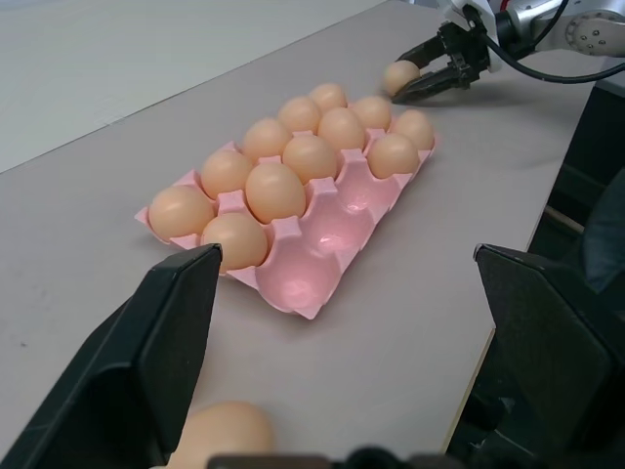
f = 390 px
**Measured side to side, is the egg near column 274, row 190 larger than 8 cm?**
nope

